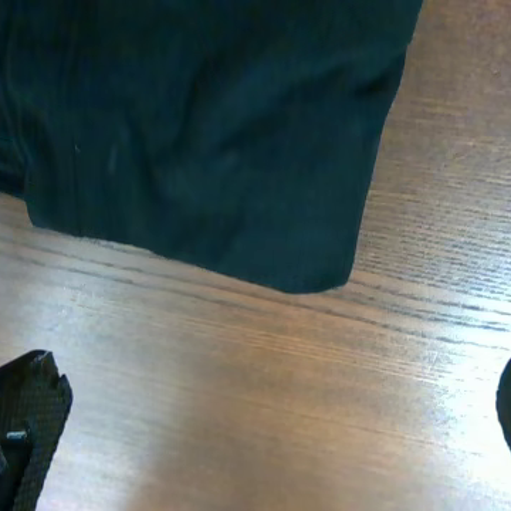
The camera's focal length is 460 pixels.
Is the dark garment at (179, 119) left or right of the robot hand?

It's left for the dark garment at (179, 119).

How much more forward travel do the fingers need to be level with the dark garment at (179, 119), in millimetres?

125 mm or so.

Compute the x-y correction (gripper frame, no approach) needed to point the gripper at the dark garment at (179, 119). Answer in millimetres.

Shift 43 mm to the left and 42 mm up.

